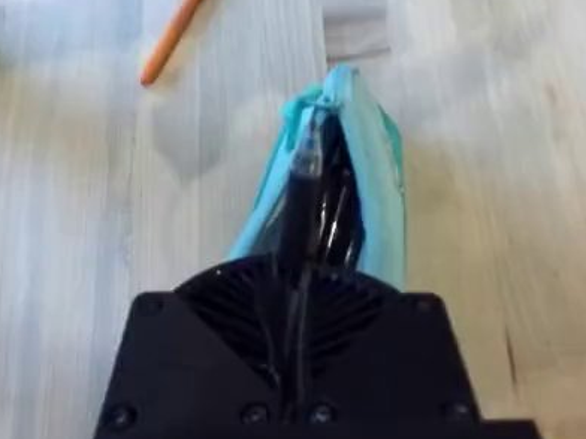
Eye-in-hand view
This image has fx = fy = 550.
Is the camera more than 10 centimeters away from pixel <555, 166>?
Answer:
Yes
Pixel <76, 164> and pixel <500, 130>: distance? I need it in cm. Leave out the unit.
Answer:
28.7
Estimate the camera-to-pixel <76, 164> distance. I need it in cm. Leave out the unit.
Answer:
37.9
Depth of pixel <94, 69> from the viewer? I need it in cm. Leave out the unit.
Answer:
40.3
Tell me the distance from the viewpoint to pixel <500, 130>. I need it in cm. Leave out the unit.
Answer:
36.0
